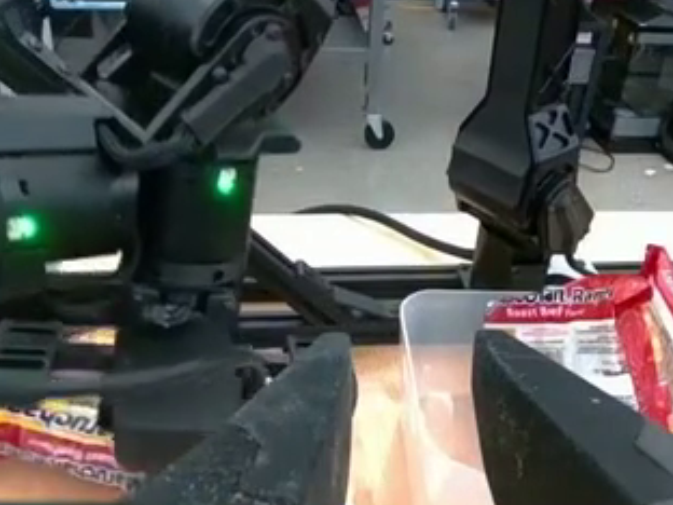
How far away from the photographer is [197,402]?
28.4 centimetres

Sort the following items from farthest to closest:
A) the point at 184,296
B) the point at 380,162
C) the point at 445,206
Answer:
the point at 380,162
the point at 445,206
the point at 184,296

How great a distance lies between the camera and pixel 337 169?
2.597 metres

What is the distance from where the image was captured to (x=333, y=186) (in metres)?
2.489

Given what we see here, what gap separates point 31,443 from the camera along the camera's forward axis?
39.1cm

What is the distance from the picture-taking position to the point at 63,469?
41.3 centimetres

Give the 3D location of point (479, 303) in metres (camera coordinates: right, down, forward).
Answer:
(0.091, 0.032, 0.440)

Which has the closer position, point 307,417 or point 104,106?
point 307,417

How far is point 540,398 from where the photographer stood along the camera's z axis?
0.262 ft

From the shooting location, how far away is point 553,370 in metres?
0.089

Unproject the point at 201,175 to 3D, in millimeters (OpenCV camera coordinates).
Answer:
(-55, -31, 285)

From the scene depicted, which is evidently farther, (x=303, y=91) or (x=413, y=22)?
(x=413, y=22)

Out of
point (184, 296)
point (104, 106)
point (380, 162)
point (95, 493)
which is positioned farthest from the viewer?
point (380, 162)

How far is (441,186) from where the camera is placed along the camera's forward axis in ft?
8.252

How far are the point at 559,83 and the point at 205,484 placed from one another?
43.1 centimetres

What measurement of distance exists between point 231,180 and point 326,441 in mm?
230

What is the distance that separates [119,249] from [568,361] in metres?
0.232

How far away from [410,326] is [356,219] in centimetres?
22.3

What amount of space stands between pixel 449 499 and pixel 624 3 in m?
2.870

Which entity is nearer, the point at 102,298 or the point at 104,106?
the point at 104,106

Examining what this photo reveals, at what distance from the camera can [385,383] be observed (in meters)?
0.482

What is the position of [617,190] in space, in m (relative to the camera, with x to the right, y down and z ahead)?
(1.047, -0.229, 2.571)

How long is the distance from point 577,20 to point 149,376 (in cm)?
32.7
